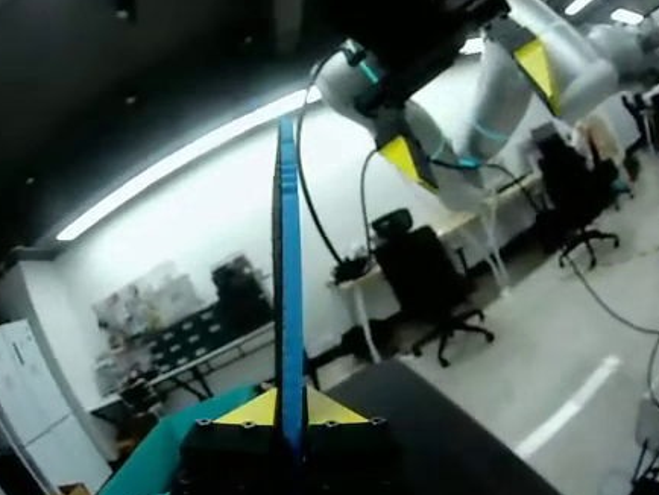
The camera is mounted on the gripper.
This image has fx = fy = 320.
**Question:** Guess how far pixel (175, 248) is from the lens.
a: 3.0 m b: 4.9 m
**Answer:** a: 3.0 m

**Question:** How far is pixel (49, 348) from pixel (463, 237)?
a: 7.2 m b: 4.5 m
**Answer:** b: 4.5 m

**Question:** Work out how far pixel (207, 50) is from pixel (316, 333).
a: 1.7 m b: 3.0 m
**Answer:** b: 3.0 m

**Question:** What is the depth value of pixel (49, 348)?
a: 4.7 m b: 2.2 m c: 10.0 m
**Answer:** b: 2.2 m

**Question:** What distance is pixel (463, 237) from the camera at?
a: 3.2 m b: 16.0 m c: 9.4 m d: 5.5 m
**Answer:** a: 3.2 m

